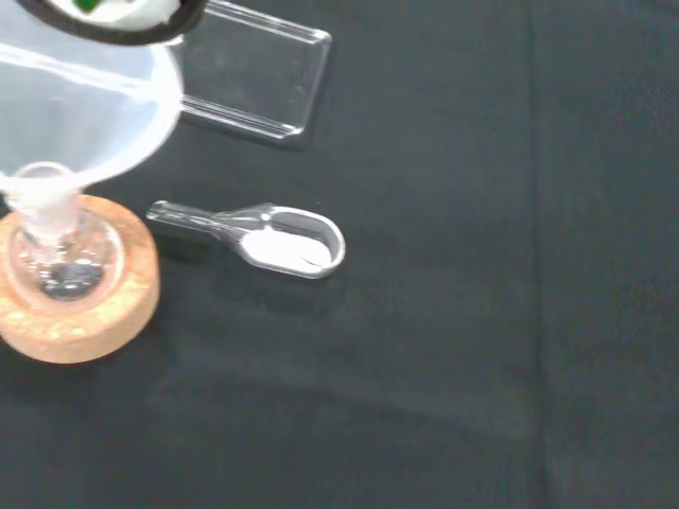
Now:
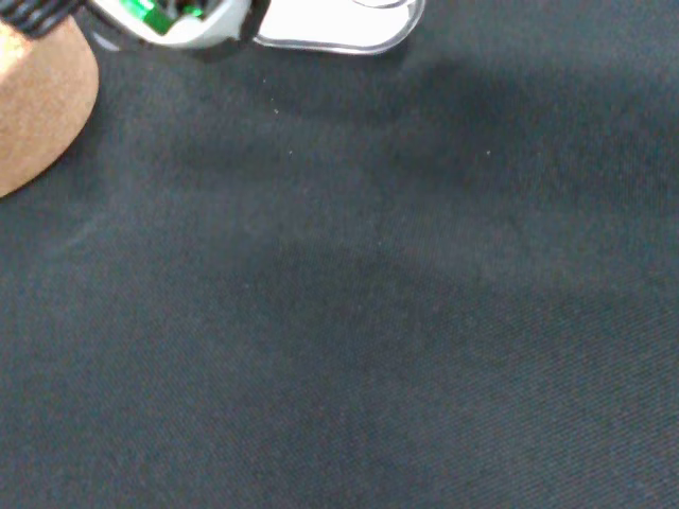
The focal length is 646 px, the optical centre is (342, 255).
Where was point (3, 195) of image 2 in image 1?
[116, 350]
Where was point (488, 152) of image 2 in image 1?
[368, 337]
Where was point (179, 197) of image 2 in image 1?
[218, 355]
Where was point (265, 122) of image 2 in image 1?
[258, 311]
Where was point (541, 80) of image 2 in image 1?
[390, 298]
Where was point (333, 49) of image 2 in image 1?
[290, 269]
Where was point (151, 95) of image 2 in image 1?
[191, 289]
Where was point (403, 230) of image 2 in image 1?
[331, 378]
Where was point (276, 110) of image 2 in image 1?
[263, 305]
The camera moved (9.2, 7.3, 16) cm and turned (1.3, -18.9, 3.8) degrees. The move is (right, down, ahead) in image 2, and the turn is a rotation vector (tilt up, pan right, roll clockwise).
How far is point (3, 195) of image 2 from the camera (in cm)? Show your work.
In image 1: (116, 350)
Lens distortion: small
Corrected for the turn = (116, 350) rotated by (-1.3, 18.9, -3.8) degrees = (344, 367)
Disparity in x = 344 - 3 = 341 px
Pixels from centre = 344 - 342 = 2 px
Depth = (focal length × move right - pixels from centre × move ahead) / disparity = (646 × 9.2 - 2 × 16) / 341 = (5943.2 - 32) / 341 = 5911.2 / 341 = 17.3 cm
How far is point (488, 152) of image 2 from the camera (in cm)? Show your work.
In image 1: (368, 337)
Lens distortion: small
Corrected for the turn = (368, 337) rotated by (-1.3, 18.9, -3.8) degrees = (600, 349)
Disparity in y = 349 - 152 = 197 px
Pixels from centre = 349 - 255 = 94 px
Depth = (focal length × move down - pixels from centre × move ahead) / disparity = (646 × 7.3 - 94 × 16) / 197 = (4715.8 - 1504) / 197 = 3211.8 / 197 = 16.3 cm
